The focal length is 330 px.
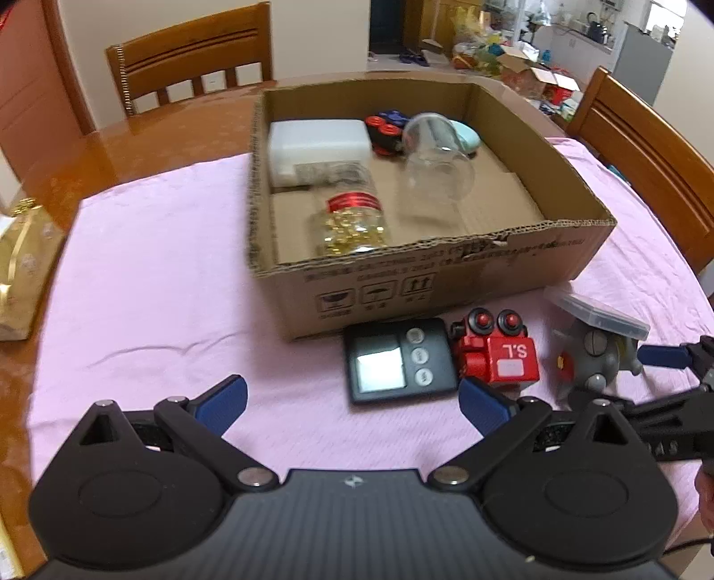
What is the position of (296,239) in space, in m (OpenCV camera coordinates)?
(-0.041, -0.044, 0.236)

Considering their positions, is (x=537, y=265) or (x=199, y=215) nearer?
(x=537, y=265)

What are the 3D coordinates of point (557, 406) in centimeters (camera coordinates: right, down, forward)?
(13.9, 7.2, 18.7)

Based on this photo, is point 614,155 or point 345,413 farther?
point 614,155

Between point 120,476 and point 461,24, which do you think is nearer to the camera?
point 120,476

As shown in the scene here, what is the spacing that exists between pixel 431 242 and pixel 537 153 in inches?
7.54

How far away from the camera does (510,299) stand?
23.1 cm

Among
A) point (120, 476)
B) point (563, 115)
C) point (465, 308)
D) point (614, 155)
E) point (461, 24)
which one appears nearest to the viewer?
point (120, 476)

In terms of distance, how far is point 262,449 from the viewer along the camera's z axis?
17.2cm

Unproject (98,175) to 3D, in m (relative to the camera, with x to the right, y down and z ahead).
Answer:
(-0.340, -0.168, 0.323)

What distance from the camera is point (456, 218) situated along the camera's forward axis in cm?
25.7

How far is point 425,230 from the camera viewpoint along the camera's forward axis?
0.813 ft

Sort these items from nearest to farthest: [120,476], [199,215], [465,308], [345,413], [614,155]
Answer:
[120,476], [345,413], [465,308], [199,215], [614,155]

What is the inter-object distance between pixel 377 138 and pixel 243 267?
0.18m

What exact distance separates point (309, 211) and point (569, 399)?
23.3 centimetres

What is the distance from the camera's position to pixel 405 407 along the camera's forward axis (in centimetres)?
18.9

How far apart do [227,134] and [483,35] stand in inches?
142.07

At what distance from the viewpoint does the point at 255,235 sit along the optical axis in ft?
0.52

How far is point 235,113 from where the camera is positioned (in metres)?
0.39

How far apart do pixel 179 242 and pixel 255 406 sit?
0.525 ft

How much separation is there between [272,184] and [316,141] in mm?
50

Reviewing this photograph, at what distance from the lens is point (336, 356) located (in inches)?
8.08

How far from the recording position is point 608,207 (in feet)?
1.01
